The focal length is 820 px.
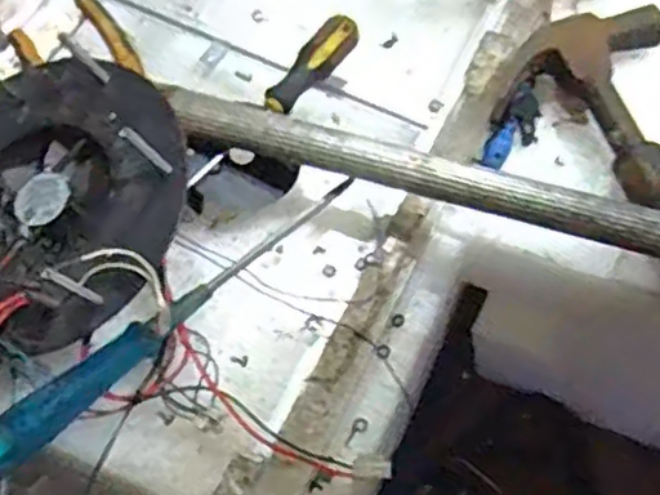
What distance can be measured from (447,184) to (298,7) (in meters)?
0.19

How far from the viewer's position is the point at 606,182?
499mm

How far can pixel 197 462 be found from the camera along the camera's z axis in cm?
44.0

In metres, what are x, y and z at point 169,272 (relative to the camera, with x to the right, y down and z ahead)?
(-0.093, 0.015, 0.479)

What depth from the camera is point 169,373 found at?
1.477 ft

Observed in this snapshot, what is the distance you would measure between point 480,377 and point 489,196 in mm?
336

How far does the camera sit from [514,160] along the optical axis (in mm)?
526

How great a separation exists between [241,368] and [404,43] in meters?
0.24

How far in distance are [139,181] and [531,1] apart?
0.30 metres

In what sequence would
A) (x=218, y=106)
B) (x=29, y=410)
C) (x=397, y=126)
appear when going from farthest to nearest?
(x=397, y=126), (x=218, y=106), (x=29, y=410)

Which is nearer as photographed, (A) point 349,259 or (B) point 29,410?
(B) point 29,410

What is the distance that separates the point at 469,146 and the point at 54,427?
29.2 cm

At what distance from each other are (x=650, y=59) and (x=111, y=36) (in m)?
0.36

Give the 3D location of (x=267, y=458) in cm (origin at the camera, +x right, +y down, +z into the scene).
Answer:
(-3.3, 11.3, 43.8)

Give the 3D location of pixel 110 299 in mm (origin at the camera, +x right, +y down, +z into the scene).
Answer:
(-110, 26, 418)

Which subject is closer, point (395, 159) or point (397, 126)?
point (395, 159)

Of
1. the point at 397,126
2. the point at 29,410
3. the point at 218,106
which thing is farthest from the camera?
the point at 397,126

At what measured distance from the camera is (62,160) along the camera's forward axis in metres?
0.47

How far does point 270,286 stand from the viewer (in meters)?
0.48

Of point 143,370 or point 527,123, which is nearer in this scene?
point 143,370

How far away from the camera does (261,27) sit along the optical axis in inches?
21.81

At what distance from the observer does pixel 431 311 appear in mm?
488

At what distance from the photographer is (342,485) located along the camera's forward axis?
0.45 metres
